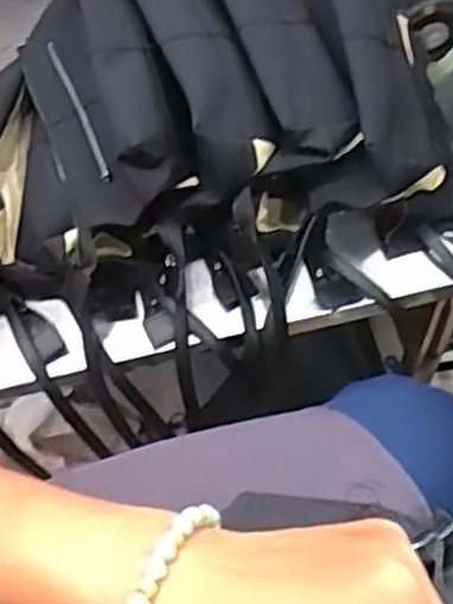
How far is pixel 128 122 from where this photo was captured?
70.7cm

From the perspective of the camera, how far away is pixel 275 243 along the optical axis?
697 mm

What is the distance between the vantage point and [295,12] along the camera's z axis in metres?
0.679

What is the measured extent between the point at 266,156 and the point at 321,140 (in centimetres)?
4.7

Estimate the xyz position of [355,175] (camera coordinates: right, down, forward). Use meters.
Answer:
(0.107, -0.106, 0.665)

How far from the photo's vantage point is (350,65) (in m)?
0.637

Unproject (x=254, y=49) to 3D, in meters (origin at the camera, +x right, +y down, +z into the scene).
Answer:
(0.023, -0.206, 0.653)

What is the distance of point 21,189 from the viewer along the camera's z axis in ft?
2.433

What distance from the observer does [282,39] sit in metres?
0.663

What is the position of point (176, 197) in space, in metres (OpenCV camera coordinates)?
(-0.040, -0.085, 0.654)

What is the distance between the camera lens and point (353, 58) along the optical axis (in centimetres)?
64.2

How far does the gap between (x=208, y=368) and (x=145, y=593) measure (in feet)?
2.180

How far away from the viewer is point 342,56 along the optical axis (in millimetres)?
653

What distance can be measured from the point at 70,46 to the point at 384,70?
0.269 m

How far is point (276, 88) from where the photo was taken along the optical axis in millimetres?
645

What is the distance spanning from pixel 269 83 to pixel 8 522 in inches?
17.63

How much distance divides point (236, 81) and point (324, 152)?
0.309 ft

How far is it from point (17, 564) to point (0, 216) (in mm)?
425
